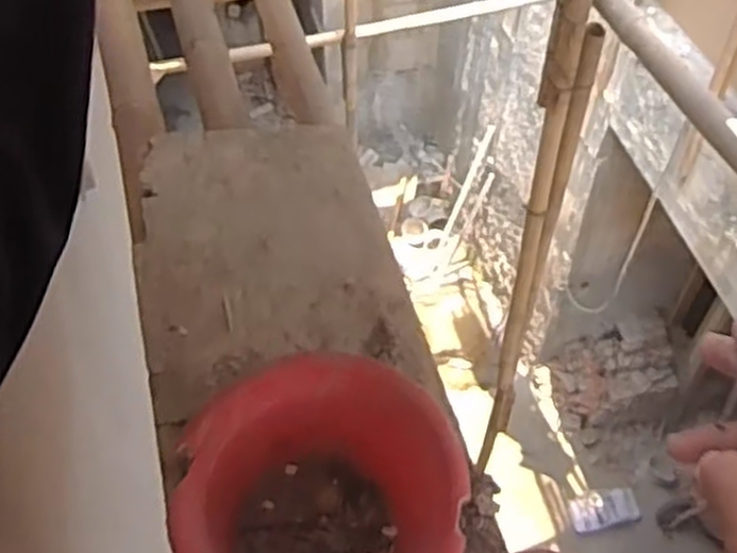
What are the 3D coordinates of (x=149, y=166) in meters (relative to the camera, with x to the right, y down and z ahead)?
(-0.322, -0.162, 1.222)

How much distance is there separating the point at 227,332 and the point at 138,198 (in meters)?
0.292

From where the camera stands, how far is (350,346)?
1035 mm

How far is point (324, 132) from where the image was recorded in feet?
4.254

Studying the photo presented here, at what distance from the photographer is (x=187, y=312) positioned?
41.21 inches

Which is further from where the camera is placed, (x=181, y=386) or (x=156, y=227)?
(x=156, y=227)

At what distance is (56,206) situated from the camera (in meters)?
0.270

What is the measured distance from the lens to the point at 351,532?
0.849m

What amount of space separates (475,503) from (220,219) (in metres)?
0.529

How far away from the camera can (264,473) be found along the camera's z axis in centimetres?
86.5

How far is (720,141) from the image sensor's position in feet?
5.455

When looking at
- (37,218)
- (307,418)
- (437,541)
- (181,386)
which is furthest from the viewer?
(181,386)

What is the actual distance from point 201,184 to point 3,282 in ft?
3.118

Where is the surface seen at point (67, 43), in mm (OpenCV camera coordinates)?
(-83, -64, 230)

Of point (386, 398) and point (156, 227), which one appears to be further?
point (156, 227)

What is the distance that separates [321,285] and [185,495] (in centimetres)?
41.9

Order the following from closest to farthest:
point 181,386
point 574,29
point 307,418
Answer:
point 307,418 → point 181,386 → point 574,29

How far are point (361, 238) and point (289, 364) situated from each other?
372 millimetres

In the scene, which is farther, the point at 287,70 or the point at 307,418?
the point at 287,70

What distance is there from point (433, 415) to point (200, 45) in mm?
902

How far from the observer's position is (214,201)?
117.1cm

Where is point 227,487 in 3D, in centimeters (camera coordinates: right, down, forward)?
(-13.7, 20.6, 81.0)

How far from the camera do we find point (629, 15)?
184.7cm
